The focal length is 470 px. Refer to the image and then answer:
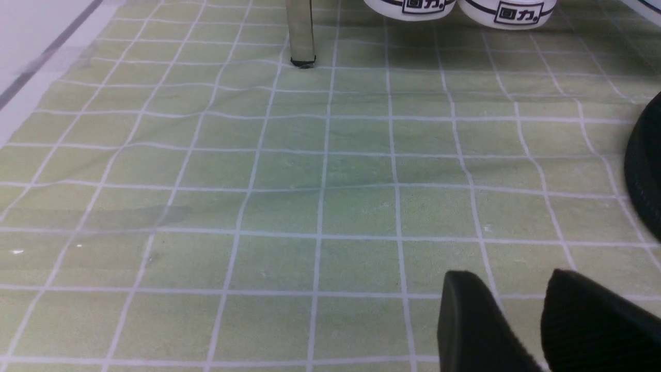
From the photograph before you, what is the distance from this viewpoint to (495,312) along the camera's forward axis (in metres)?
0.10

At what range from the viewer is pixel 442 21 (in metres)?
0.48

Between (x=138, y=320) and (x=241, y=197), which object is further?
(x=241, y=197)

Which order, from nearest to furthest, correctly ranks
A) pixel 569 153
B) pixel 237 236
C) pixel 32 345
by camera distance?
pixel 32 345 < pixel 237 236 < pixel 569 153

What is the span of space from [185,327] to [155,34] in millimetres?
325

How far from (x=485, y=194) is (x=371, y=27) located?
24.1 cm

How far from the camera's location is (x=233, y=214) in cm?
29.1

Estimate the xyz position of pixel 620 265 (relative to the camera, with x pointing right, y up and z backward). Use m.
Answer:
(0.163, -0.042, -0.265)

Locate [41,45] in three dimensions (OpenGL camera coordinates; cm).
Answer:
(-27.6, 13.9, -44.2)

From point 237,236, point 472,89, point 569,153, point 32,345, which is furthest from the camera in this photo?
point 472,89

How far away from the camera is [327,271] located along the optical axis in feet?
0.86

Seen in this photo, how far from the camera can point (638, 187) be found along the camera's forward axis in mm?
295

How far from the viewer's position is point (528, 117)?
0.36 meters

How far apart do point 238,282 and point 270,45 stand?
0.26 m

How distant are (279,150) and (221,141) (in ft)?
0.14

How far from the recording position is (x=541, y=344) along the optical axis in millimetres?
115

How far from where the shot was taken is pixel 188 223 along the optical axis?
0.935 ft

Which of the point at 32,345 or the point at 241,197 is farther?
the point at 241,197

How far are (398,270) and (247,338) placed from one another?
9.0cm

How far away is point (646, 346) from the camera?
0.286 ft

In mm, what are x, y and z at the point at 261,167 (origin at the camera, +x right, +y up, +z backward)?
(-49, 17, -321)

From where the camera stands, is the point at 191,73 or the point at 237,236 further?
the point at 191,73

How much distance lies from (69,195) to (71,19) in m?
0.27
